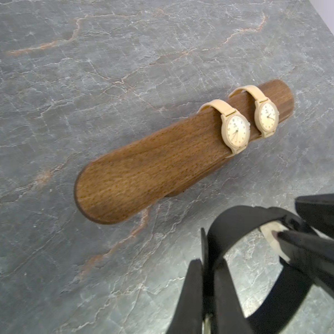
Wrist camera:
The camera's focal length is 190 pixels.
Tell me the depth offset from the stand at (164, 162) to the spot at (172, 66). Measure in metres.
~0.147 m
What distance is the spot at (170, 138) from the camera at (metres)?
~0.166 m
Depth reading at the spot at (178, 152) (metres)?
~0.165 m
Depth reading at the spot at (302, 139) (metres)?
~0.292 m
